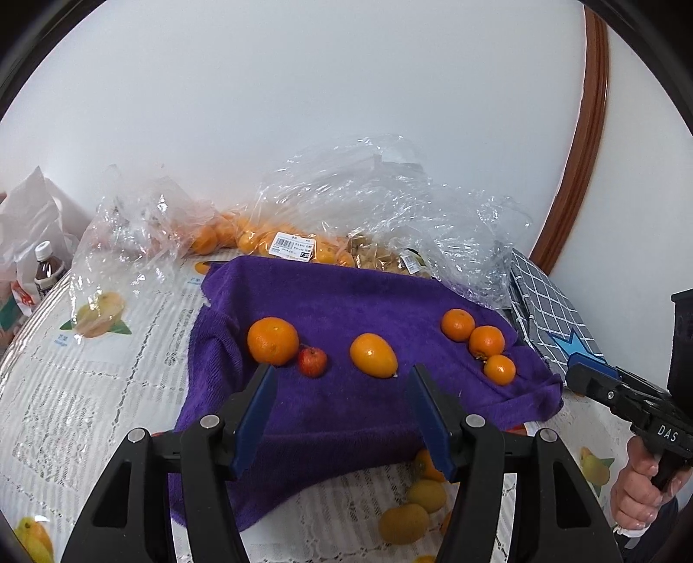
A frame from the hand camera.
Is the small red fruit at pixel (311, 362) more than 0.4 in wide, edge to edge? yes
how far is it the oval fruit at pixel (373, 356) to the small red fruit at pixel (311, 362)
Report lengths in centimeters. 4.9
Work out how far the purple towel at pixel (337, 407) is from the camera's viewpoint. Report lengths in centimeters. 18.5
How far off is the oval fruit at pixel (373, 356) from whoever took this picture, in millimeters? 208
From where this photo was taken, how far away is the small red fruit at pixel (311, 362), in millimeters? 196
